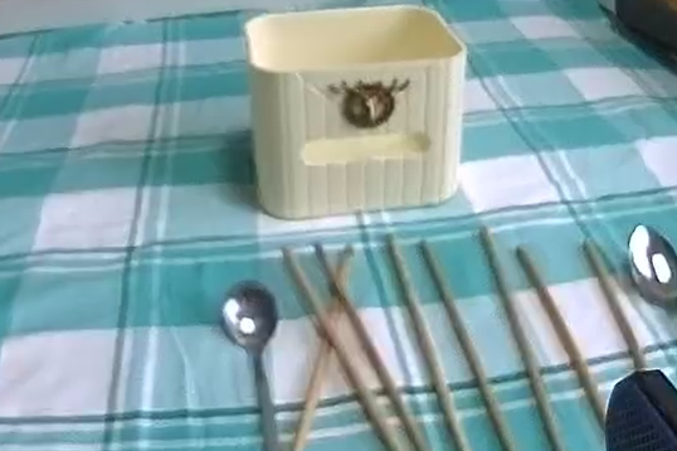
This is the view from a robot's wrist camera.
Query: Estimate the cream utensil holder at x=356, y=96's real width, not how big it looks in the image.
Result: 155 mm
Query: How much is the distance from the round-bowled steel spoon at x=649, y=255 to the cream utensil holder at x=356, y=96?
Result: 235 mm
